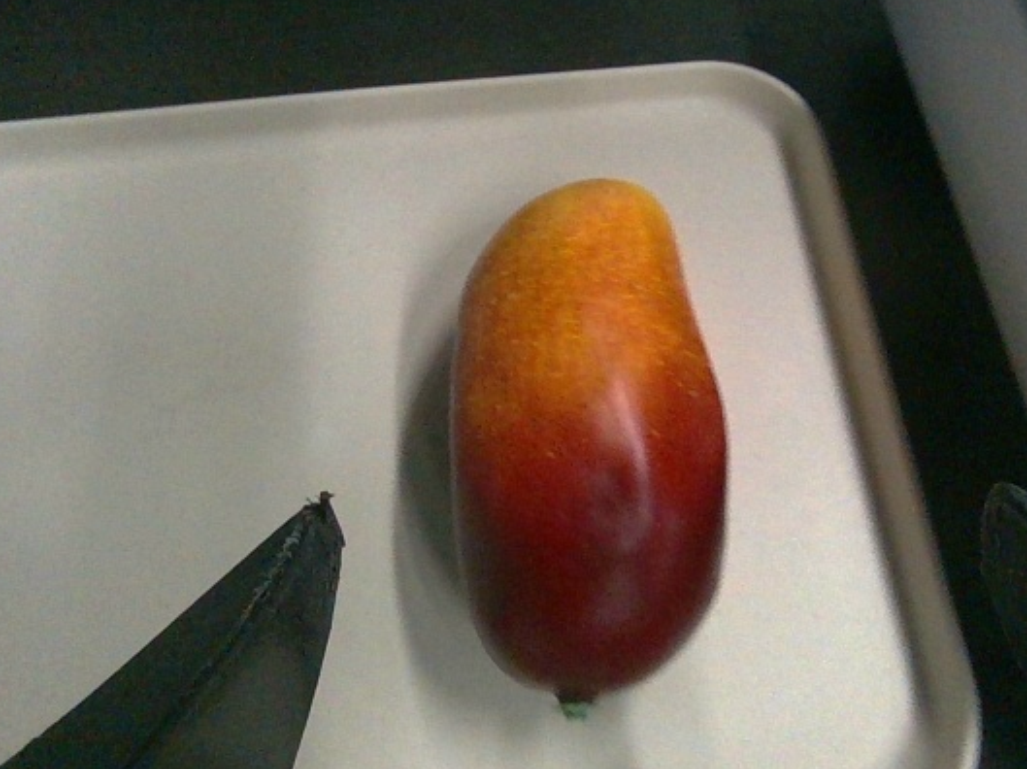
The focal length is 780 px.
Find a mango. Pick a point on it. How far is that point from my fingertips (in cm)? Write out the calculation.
Where the fingertips would meet: pixel (650, 532), depth ≈ 10.0 cm
Mango: pixel (587, 439), depth ≈ 14.2 cm
Forward = object depth − fingertip depth = 14.2 − 10.0 = 4.2 cm
Right of the fingertips ≈ -0.8 cm
Down from the fingertips ≈ -0.7 cm
Total distance = √(forward² + right² + down²) = √(4.2² + (-0.8)² + (-0.7)²) = 4.3 cm
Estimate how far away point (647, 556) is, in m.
0.140
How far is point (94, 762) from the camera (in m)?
0.062
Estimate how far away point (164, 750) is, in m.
0.066
